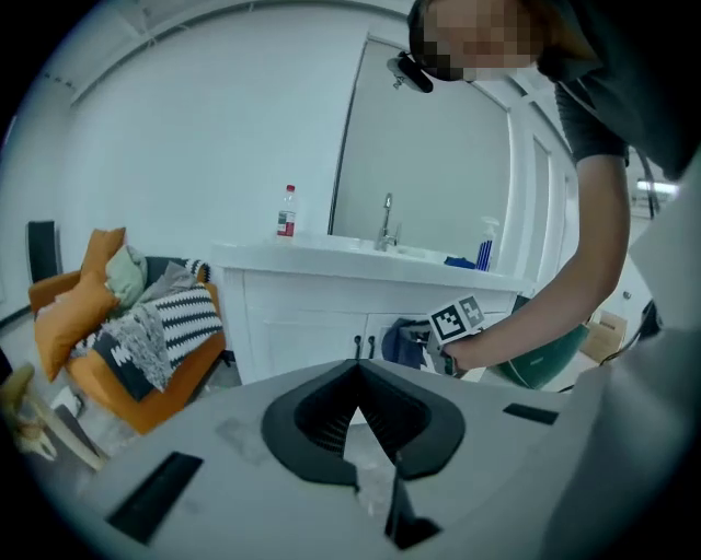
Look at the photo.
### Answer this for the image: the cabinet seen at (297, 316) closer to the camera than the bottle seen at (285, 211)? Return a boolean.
true

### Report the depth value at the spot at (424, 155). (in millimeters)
909

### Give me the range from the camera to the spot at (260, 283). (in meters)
0.331

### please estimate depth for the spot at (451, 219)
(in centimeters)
106.7

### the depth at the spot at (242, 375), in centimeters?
38.2

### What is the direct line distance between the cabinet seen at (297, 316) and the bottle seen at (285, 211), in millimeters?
400

